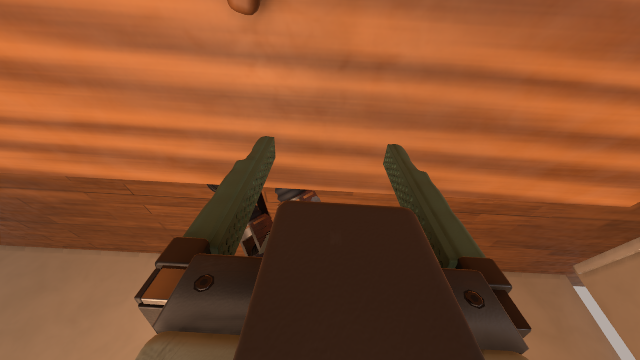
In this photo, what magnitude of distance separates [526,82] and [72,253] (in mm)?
3801

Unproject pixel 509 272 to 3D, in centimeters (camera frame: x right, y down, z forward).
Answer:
(212.9, 103.9, 255.3)

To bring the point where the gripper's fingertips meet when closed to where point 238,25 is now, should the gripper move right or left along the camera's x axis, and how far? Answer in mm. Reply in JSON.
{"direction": "left", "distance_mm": 73}

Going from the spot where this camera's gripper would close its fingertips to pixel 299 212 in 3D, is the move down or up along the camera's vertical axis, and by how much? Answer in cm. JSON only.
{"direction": "down", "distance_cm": 2.8}

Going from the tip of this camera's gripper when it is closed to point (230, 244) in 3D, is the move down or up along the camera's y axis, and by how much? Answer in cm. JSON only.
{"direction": "down", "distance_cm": 4.7}

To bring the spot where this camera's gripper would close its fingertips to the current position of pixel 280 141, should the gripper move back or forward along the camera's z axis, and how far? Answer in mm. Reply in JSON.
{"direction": "forward", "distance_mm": 104}

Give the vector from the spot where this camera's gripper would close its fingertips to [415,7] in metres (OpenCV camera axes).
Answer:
(0.064, -0.108, 0.003)

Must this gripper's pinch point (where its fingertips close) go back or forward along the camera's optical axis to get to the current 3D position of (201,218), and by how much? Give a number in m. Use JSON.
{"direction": "back", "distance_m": 0.078}

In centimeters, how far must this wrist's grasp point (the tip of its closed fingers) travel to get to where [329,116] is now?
8.9

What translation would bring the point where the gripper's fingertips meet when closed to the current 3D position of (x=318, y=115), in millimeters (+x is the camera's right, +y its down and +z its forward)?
(-9, -47, 76)

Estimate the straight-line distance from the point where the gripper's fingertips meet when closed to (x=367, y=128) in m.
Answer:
0.103

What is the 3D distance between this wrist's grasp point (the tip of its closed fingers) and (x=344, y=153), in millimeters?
118

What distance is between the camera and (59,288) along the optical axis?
88.95 inches

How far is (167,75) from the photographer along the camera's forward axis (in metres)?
0.216

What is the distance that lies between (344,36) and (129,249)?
10.591 ft

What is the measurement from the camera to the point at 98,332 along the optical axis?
2039 mm

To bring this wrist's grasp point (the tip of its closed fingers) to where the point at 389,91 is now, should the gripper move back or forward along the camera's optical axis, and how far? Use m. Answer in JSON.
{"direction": "forward", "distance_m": 0.053}

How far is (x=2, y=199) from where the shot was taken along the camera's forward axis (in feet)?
5.973

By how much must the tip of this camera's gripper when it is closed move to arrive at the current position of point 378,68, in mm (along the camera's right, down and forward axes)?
(45, -79, 37)

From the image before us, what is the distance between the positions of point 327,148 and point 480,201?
1.760m
